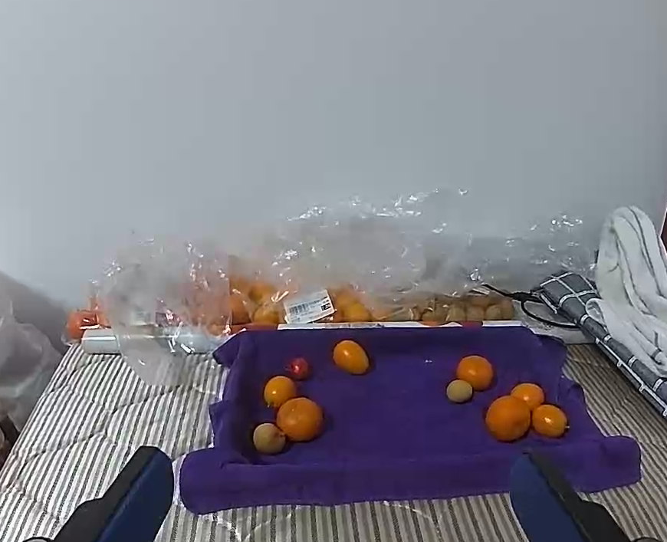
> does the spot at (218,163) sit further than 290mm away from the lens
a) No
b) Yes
b
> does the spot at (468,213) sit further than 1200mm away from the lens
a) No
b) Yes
a
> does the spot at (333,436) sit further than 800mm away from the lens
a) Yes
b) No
b
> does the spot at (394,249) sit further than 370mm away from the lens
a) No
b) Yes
b
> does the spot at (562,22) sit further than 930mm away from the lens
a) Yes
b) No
b
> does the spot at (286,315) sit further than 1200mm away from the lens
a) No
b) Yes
a
